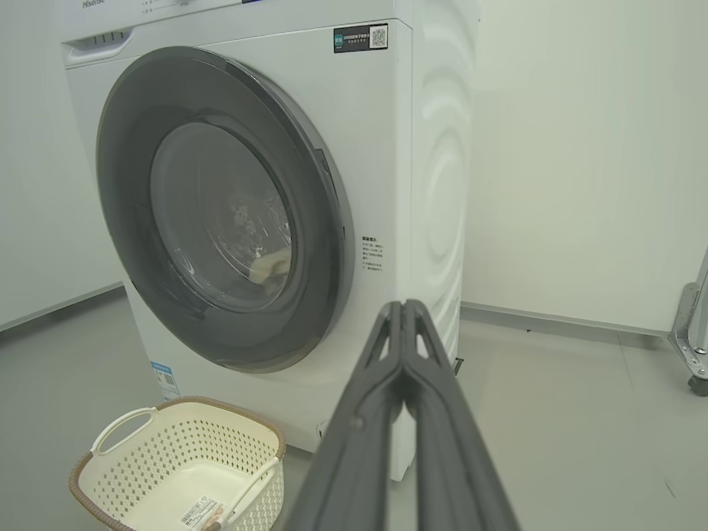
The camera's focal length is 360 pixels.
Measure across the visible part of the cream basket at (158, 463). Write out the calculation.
True size ≈ 32.7 cm
Edges: (78, 463), (281, 463)
Size in pixels = 281 - 78 = 203 px
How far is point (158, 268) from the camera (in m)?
0.65
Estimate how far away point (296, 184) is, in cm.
46.7
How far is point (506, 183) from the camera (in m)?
1.05
